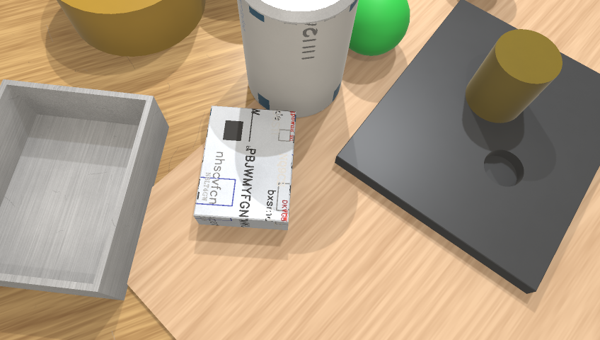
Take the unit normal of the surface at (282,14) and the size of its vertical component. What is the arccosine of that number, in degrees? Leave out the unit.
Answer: 45
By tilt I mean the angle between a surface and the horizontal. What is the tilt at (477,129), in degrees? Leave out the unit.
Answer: 0
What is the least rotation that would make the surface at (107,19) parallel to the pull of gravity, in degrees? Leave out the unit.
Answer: 0
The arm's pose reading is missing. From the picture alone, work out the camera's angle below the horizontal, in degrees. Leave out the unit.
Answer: 67
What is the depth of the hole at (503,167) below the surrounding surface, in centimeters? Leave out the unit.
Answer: 1.0
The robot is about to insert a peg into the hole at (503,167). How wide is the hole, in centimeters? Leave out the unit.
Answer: 2.9
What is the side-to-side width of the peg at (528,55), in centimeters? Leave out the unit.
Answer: 4.4
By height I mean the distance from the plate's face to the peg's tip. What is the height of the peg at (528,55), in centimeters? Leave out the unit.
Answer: 5.1
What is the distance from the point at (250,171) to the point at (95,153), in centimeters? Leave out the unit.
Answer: 11.8
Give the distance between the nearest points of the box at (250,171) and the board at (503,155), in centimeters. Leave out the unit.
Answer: 3.1
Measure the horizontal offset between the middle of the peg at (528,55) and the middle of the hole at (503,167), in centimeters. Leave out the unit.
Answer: 5.9
